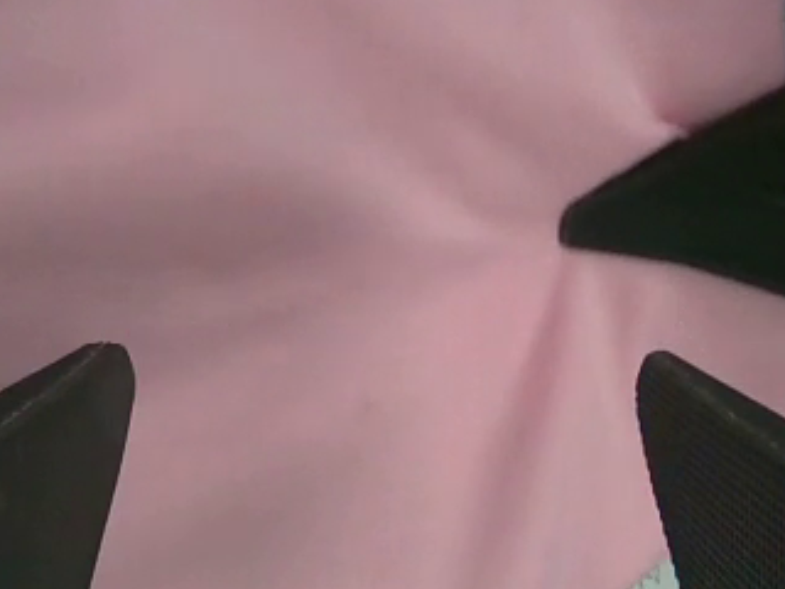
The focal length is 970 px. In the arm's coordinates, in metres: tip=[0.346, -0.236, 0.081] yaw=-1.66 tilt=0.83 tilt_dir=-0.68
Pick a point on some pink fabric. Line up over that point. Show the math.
Pink fabric: at (248, 99)
Where the gripper would land: (244, 295)
Offset right in the image ≈ 0.001 m
Offset up in the image ≈ 0.039 m
Image right, in the arm's axes = (cos(yaw), sin(yaw)) = (cos(-1.66), sin(-1.66)) = (-0.089, -0.996)
Image up, in the arm's axes = (-sin(yaw), cos(yaw)) = (0.996, -0.089)
Move = offset right * image right + offset up * image up = 0.001 * (-0.089, -0.996) + 0.039 * (0.996, -0.089) = (0.039, -0.004) m
Goal = tip + move = (0.346, -0.236) + (0.039, -0.004) = (0.385, -0.240) m
Length of the move = sqrt(0.039^2 + (-0.004)^2) = 0.039 m
Lined up to begin with (within 0.02 m)? 0.039 >= 0.02, so no
